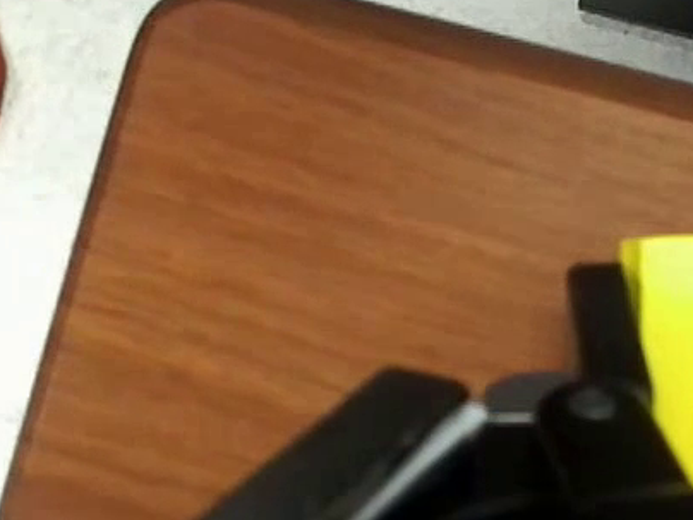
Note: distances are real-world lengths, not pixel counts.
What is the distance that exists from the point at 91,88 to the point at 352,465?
0.945 m

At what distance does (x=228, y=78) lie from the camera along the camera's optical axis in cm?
20.8

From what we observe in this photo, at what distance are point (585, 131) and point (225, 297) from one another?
64mm

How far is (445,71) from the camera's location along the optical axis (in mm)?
200

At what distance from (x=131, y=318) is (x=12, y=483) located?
0.108 feet

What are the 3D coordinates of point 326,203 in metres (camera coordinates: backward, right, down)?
(-0.204, -0.003, -0.009)

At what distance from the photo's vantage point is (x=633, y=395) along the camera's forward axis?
0.127 meters

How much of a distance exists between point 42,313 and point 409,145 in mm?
868

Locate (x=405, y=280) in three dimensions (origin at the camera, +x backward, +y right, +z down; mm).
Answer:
(-201, 10, 3)

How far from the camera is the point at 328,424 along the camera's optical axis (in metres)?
0.124

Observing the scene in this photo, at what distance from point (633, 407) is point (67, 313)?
0.116 meters

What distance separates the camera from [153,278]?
0.692 ft

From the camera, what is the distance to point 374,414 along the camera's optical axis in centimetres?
12.4

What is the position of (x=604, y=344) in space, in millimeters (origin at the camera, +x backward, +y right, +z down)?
(-141, 29, 10)

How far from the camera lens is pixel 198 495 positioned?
209 millimetres

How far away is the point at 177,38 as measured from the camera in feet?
0.690

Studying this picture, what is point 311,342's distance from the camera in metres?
0.205

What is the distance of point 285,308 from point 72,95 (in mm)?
861
